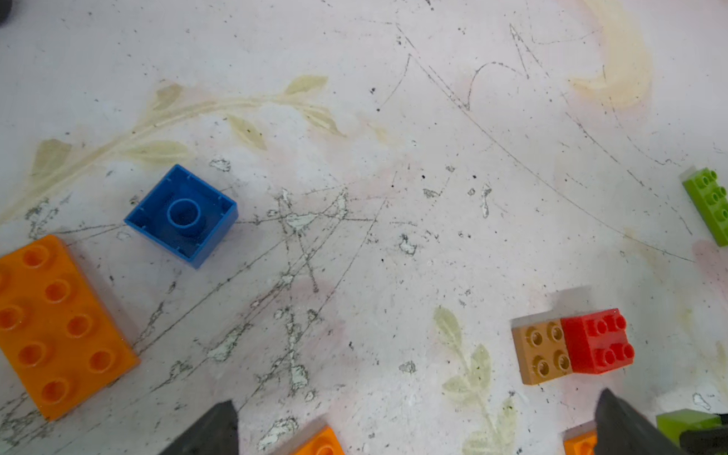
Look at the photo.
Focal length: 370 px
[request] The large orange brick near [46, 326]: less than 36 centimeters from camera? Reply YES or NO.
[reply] YES
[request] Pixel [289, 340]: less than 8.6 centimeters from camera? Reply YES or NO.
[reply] NO
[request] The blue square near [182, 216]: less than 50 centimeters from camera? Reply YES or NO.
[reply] YES
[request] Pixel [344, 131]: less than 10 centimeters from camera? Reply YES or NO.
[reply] NO
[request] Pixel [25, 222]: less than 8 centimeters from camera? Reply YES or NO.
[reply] NO
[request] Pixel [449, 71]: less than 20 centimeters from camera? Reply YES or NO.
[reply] NO
